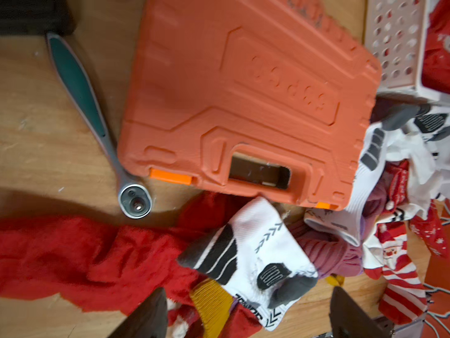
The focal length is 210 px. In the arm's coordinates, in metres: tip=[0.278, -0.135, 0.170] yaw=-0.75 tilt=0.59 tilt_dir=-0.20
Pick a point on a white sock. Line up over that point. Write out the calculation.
White sock: pixel (255, 254)
Spot straight below the gripper: (178, 206)
Gap right in the picture ≈ 0.071 m
Gap up in the picture ≈ -0.050 m
Picture right, in the arm's axes = (cos(yaw), sin(yaw)) = (cos(-0.75), sin(-0.75)) = (0.732, -0.682)
Picture up, in the arm's axes = (-sin(yaw), cos(yaw)) = (0.682, 0.732)
Move = gap right × picture right + gap up × picture up = 0.071 × (0.732, -0.682) + (-0.050) × (0.682, 0.732) = (0.018, -0.085) m
Target = tip + move = (0.278, -0.135) + (0.018, -0.085) = (0.296, -0.220) m
Distance to move = √(0.018² + (-0.085)²) = 0.087 m
Lined up before moving (within 0.02 m)? 0.087 ≥ 0.02, so no
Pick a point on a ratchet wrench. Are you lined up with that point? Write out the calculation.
Ratchet wrench: pixel (85, 96)
Spot straight below the gripper: (178, 206)
Gap right in the picture ≈ -0.069 m
Gap up in the picture ≈ 0.100 m
Picture right, in the arm's axes = (cos(yaw), sin(yaw)) = (cos(-0.75), sin(-0.75)) = (0.732, -0.682)
Picture up, in the arm's axes = (-sin(yaw), cos(yaw)) = (0.682, 0.732)
Move = gap right × picture right + gap up × picture up = -0.069 × (0.732, -0.682) + 0.100 × (0.682, 0.732) = (0.018, 0.120) m
Target = tip + move = (0.278, -0.135) + (0.018, 0.120) = (0.296, -0.015) m
Distance to move = √(0.018² + 0.120²) = 0.121 m
Lined up (within 0.02 m)? 0.121 ≥ 0.02, so no
